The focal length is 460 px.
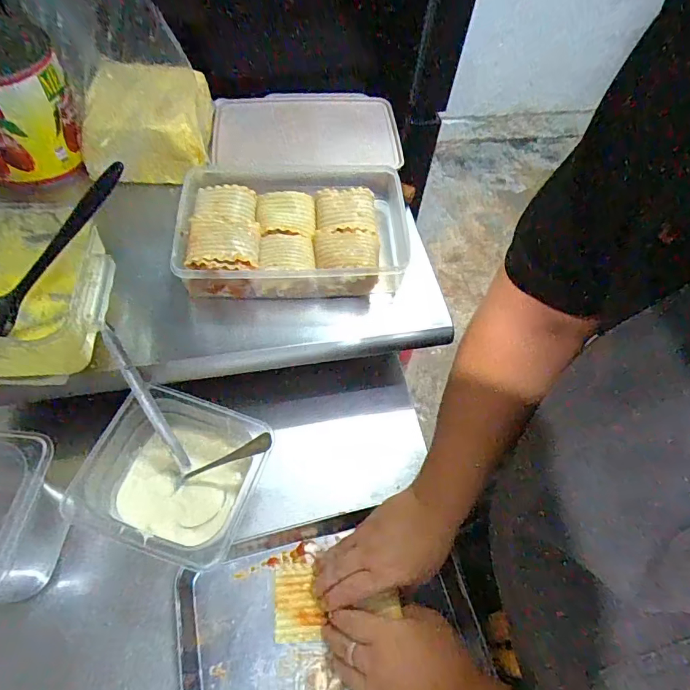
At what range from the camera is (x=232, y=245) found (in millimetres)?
540

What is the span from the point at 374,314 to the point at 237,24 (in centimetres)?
40.1

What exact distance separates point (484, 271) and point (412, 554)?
1423 mm

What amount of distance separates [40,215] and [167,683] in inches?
19.83

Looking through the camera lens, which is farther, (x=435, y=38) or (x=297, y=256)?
(x=435, y=38)

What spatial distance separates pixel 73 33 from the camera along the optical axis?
24.17 inches

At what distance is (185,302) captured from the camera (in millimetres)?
577

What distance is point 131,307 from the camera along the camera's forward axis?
549 millimetres

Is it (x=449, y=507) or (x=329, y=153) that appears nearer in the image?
(x=449, y=507)

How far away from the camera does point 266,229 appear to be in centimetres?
58.8

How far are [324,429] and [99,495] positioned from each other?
0.891ft

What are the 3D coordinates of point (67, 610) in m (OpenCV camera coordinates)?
(-0.289, 0.277, 0.476)

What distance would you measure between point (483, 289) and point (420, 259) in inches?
45.63

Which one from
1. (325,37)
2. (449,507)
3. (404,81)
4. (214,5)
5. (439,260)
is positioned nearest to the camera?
(449,507)

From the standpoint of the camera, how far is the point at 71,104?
1.967 ft

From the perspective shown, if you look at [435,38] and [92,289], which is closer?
[92,289]

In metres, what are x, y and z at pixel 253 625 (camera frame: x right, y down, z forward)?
(-0.098, 0.301, 0.491)

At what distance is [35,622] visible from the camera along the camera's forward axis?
0.465 meters

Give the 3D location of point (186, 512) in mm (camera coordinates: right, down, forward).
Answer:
(-177, 188, 510)

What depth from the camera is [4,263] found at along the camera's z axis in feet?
1.711

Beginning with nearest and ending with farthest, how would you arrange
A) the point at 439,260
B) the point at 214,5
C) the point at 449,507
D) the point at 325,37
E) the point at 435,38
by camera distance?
the point at 449,507 < the point at 214,5 < the point at 325,37 < the point at 435,38 < the point at 439,260

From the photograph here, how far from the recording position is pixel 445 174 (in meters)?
2.000

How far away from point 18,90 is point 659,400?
70.8 centimetres
